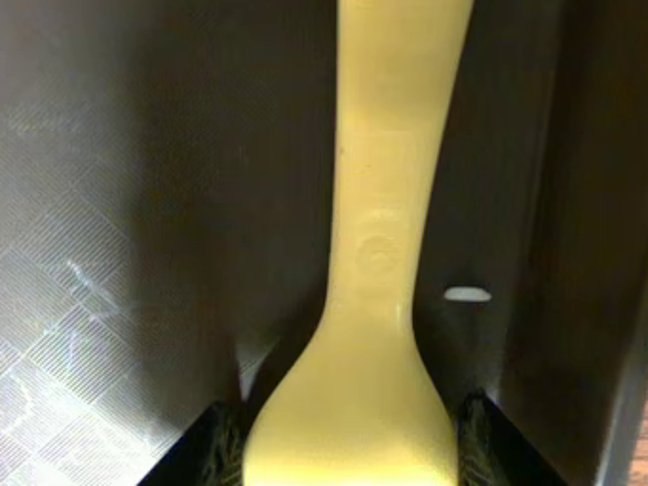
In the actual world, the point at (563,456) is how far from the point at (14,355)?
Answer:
Close to 8.6 centimetres.
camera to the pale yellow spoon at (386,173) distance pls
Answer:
Estimated at 7.6 centimetres.
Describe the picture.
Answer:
A close-up shows a pale yellow utensil with a widening end over a dark surface, with dark gripper tips at the bottom edge and a small white grain-like bit to its right.
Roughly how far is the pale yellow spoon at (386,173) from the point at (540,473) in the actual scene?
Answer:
They're about 3.9 centimetres apart.
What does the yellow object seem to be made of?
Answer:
Smooth plastic
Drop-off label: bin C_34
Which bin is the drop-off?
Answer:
C_34
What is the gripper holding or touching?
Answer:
Its dark fingertips appear to be on either side of the wide end of a pale yellow utensil.
